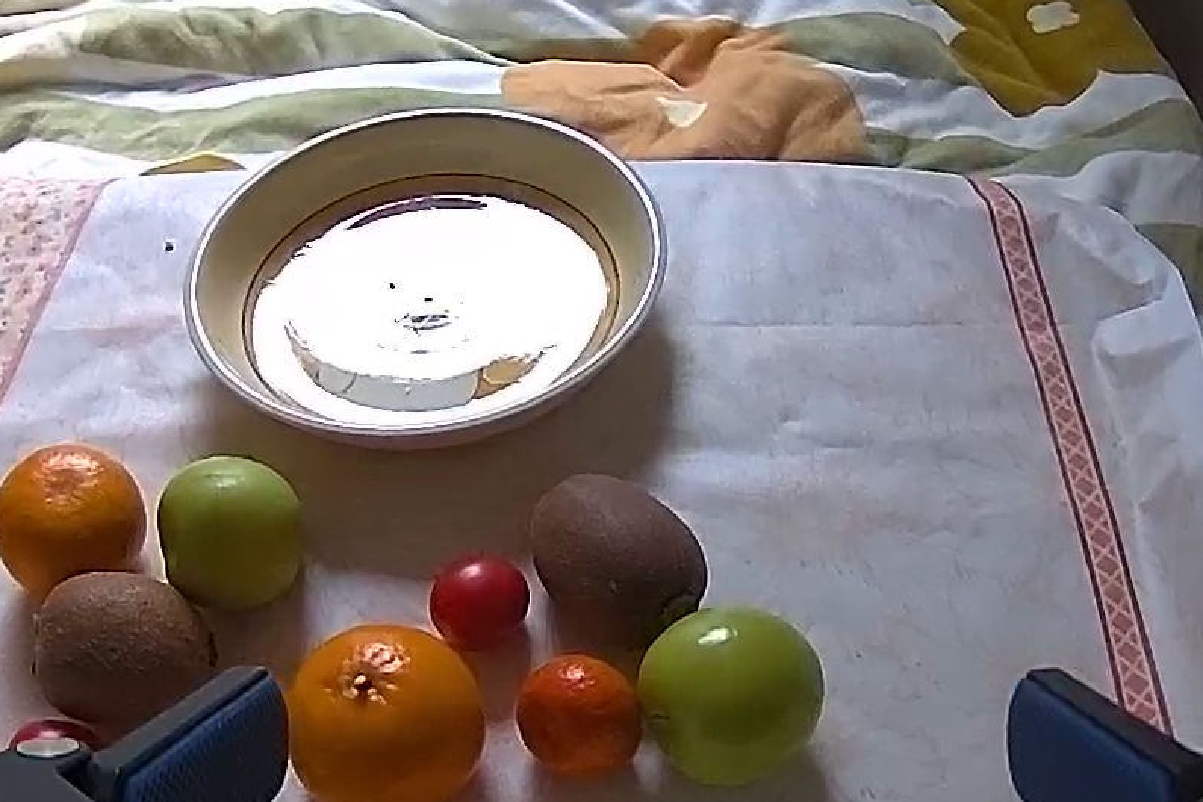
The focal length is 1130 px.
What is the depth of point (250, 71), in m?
0.939
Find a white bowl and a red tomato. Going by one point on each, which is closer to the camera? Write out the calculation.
White bowl: at (424, 276), depth ≈ 48.9 cm
Red tomato: at (483, 598), depth ≈ 36.7 cm
Compare the depths: 36.7 < 48.9
Closer to the camera: red tomato
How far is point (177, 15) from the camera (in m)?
0.948
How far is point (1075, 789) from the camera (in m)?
0.114
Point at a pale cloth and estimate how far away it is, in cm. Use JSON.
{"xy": [828, 392], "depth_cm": 45.6}
